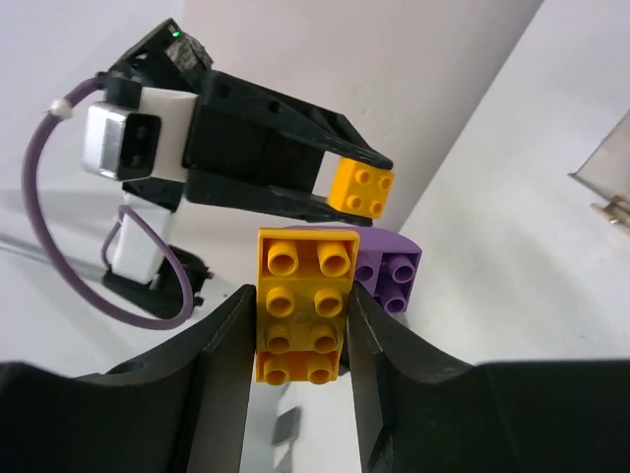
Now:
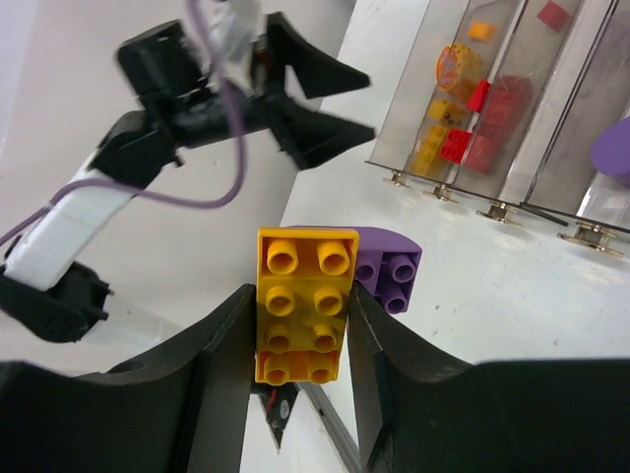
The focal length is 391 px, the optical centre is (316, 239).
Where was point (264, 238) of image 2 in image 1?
moved
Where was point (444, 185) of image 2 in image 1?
out of view
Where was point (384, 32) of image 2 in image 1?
out of view
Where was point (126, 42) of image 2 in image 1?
moved
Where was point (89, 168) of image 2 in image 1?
moved
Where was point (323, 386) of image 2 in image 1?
hidden
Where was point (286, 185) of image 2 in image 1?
[441, 147]
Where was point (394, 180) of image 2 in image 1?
[607, 212]
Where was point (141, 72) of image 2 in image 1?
moved
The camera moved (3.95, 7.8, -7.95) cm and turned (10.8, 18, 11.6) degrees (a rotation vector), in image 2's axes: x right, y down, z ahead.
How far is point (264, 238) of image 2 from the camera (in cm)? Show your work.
Same point in image 1: it moved, so can't triangulate
Depth ≈ 12.7 cm
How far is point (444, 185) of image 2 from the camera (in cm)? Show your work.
Same point in image 1: out of view, so can't triangulate
Depth ≈ 36.7 cm
